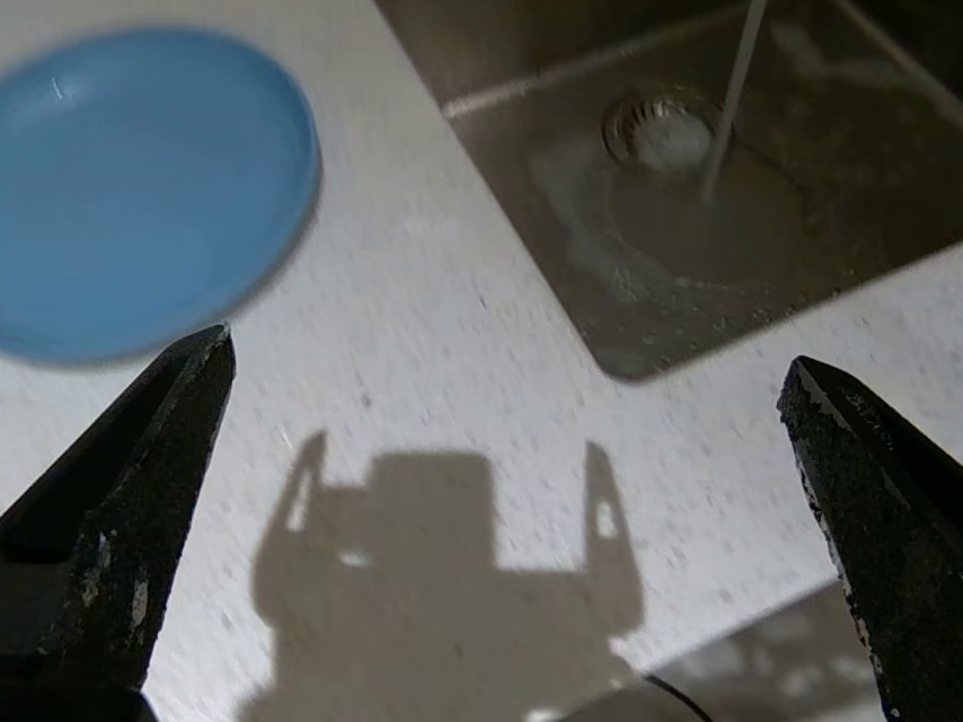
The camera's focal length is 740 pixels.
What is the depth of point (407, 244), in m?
0.351
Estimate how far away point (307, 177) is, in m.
0.342
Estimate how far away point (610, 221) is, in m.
0.644
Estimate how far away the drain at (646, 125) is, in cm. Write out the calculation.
Real span ≈ 10.0 cm
Opposite edges: (606, 117), (713, 139)
Apparent span = √((713 − 606)² + (139 − 117)²) = 109 px
Depth = focal length × real span / apparent span = 740 × 10.0 / 109 = 67.9 cm
